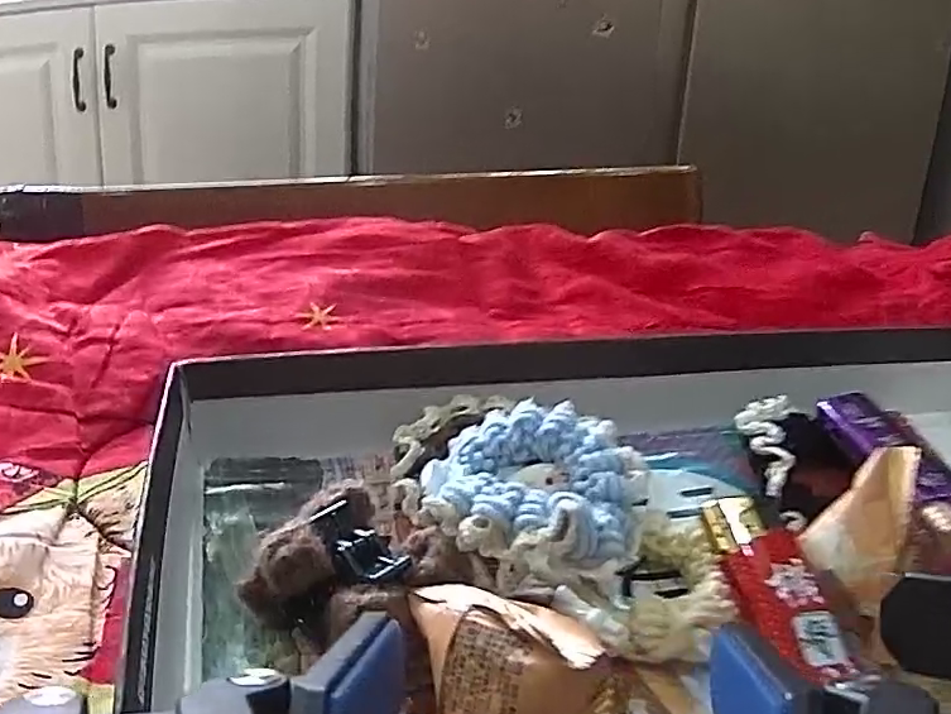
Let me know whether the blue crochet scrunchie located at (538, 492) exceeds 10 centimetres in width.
no
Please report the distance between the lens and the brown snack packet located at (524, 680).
19.2 centimetres
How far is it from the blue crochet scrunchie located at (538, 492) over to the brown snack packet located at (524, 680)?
5.8 centimetres
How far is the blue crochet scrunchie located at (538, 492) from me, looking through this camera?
23.7 centimetres
